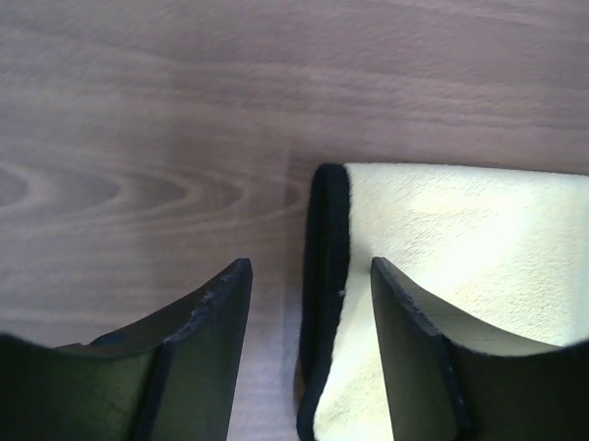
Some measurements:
the towel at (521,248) from gripper fingertips (m): 0.112
